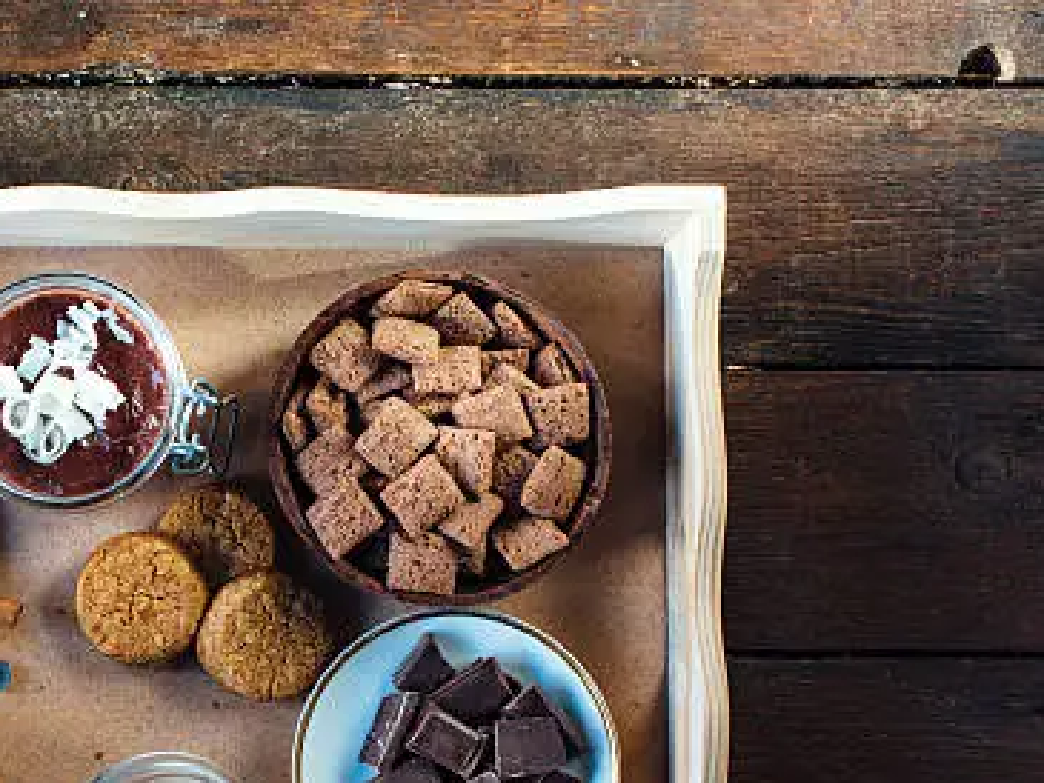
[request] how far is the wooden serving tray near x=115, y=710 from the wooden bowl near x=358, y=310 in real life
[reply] 17.0cm.
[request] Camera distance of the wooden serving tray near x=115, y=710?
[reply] 86.0cm.
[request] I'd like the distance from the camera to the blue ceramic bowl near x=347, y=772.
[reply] 85.2cm.
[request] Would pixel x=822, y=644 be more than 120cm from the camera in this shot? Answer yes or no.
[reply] No.
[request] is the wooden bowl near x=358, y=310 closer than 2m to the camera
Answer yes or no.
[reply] Yes.
